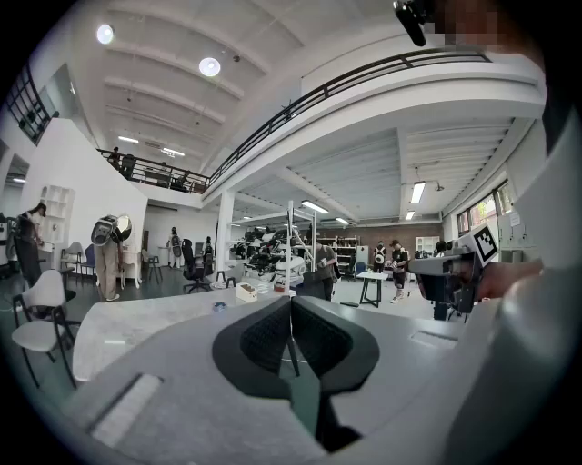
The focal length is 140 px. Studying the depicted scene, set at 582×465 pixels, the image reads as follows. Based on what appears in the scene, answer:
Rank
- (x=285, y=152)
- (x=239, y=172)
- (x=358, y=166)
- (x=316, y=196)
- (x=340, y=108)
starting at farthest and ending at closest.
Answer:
(x=316, y=196)
(x=239, y=172)
(x=358, y=166)
(x=285, y=152)
(x=340, y=108)

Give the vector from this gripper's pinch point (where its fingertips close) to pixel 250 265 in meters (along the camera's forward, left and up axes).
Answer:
(2.059, 0.661, -0.530)

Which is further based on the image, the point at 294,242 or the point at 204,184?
the point at 204,184

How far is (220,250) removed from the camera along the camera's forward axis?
2998mm

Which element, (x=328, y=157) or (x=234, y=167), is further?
(x=234, y=167)

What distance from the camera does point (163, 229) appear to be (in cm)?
430.0

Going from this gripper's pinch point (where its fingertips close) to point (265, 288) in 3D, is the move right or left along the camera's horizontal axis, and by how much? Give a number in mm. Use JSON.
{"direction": "left", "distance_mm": 462}

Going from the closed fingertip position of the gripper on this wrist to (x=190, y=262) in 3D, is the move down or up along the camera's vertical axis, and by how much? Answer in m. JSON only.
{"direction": "down", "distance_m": 0.644}

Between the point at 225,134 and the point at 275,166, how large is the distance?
165.84 inches

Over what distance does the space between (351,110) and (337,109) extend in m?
0.190

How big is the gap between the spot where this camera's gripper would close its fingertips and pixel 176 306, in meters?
1.045

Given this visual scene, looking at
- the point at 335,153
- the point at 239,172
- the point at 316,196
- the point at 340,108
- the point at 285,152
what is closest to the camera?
the point at 340,108

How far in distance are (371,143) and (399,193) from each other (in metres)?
2.302

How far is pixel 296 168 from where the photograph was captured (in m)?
2.604

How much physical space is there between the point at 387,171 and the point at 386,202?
192.0cm

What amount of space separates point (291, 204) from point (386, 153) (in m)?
1.845

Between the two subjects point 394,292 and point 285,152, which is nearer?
point 285,152

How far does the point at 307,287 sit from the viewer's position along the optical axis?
1.639m

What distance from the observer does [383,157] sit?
1959 mm

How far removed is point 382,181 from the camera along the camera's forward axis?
2.719 metres

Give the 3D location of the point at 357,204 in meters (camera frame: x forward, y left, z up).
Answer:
(4.417, -2.321, 0.878)

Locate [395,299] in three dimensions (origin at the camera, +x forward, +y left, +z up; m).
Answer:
(2.957, -2.830, -1.874)

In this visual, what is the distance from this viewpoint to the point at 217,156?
18.174 ft

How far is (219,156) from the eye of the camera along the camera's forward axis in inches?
219.11

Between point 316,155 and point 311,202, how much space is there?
1454 mm

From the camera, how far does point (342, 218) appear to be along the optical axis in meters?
5.459

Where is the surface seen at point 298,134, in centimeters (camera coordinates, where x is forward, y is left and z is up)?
(164.8, -11.3, 130.0)
